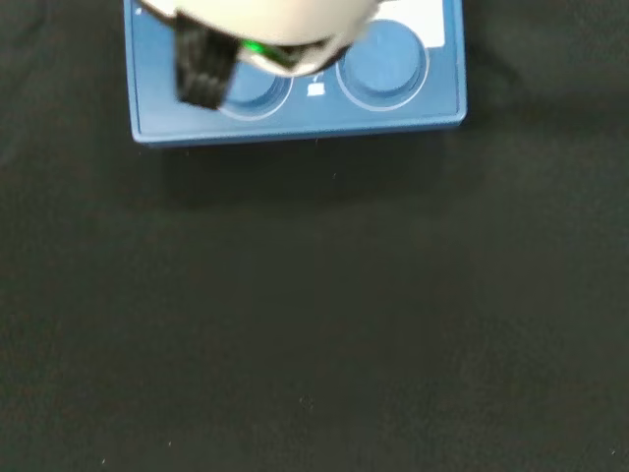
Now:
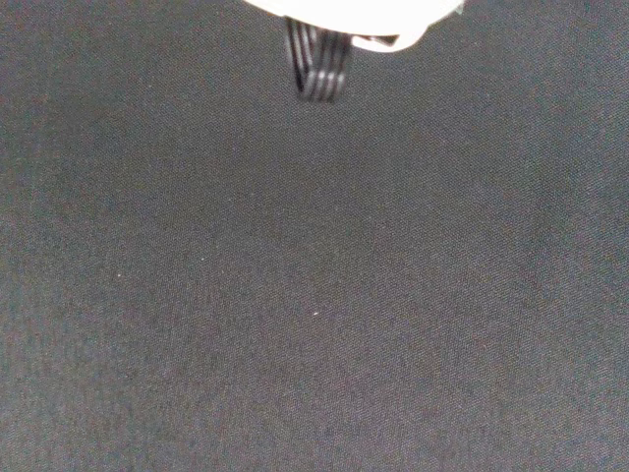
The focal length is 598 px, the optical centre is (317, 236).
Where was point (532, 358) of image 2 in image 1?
out of view
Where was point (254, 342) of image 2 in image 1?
out of view
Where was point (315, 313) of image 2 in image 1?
out of view
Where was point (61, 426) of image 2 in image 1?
out of view
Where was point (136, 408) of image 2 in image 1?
out of view
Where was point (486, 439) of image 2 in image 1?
out of view
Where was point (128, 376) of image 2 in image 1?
out of view
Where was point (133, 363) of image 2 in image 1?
out of view
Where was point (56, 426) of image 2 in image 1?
out of view
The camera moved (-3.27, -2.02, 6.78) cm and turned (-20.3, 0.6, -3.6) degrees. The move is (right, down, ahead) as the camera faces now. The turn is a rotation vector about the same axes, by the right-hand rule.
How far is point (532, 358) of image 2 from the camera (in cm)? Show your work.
Same point in image 1: out of view, so can't triangulate
Estimated depth ≈ 22.1 cm
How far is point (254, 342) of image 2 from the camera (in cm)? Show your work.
Same point in image 1: out of view, so can't triangulate
Estimated depth ≈ 22.5 cm
